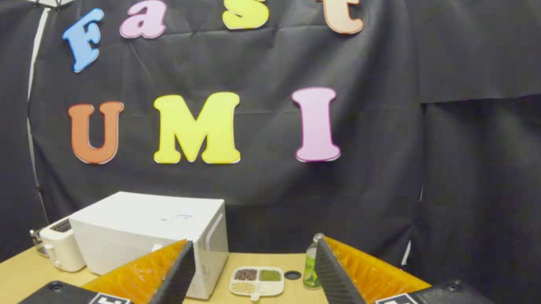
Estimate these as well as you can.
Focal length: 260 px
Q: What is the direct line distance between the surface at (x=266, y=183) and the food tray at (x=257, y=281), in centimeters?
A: ~43.4 centimeters
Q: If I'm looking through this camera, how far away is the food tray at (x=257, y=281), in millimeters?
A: ~669 millimeters
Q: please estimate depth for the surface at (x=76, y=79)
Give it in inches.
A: ~36.6 inches
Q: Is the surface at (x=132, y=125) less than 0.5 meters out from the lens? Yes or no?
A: no
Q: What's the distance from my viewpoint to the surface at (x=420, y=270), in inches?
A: ~32.5 inches
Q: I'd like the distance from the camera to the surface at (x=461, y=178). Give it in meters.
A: ~0.686 meters
